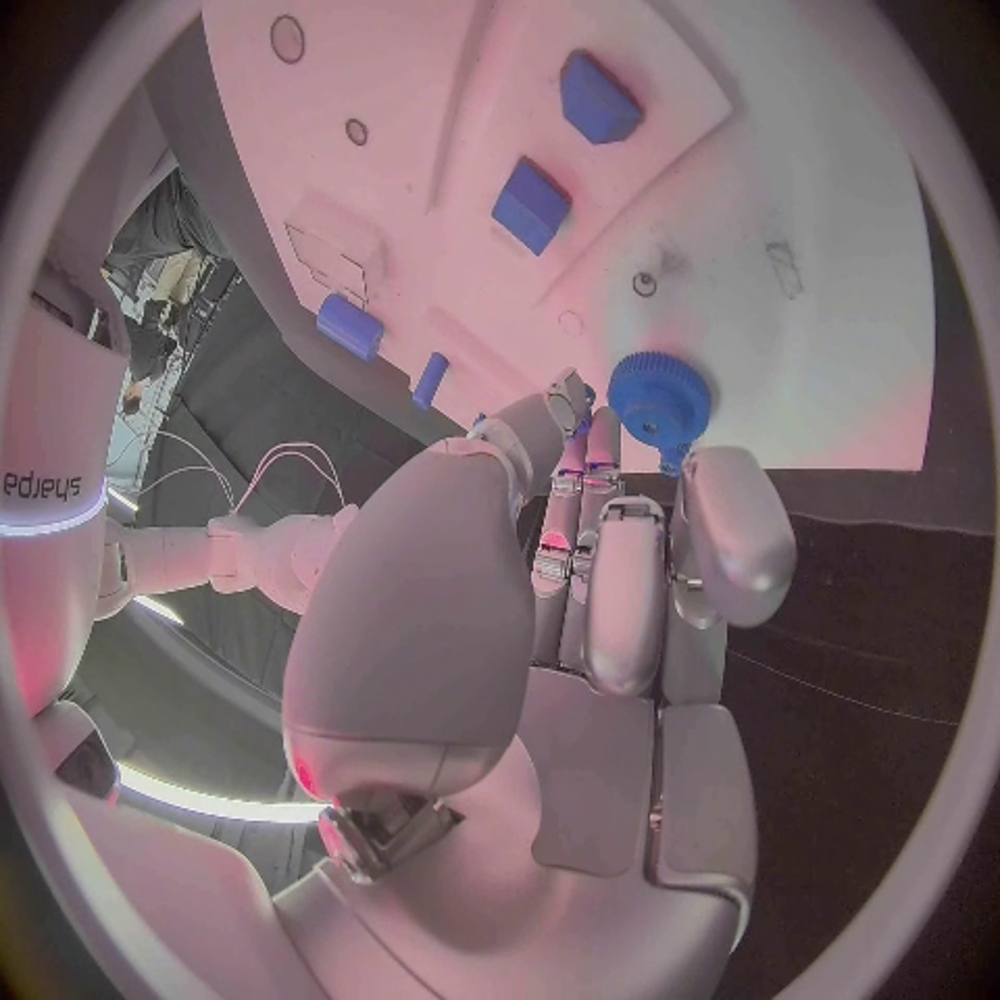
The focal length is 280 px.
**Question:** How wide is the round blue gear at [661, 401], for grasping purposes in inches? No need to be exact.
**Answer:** 2

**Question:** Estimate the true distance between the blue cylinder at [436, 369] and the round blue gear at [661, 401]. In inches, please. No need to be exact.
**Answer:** 7

